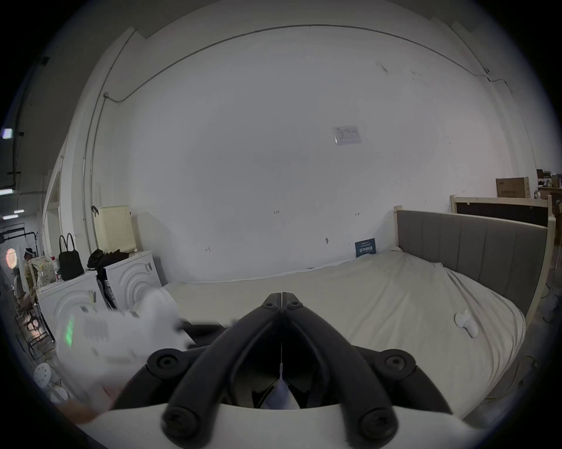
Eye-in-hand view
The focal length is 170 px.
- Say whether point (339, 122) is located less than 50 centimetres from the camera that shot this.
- No.
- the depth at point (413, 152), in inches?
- Around 43.5 inches.
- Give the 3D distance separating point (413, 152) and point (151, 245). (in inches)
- Around 107.8 inches.
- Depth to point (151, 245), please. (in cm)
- Around 139.9 centimetres.
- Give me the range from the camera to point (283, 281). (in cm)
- Around 106.0 centimetres.
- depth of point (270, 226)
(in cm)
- Around 126.8 centimetres.
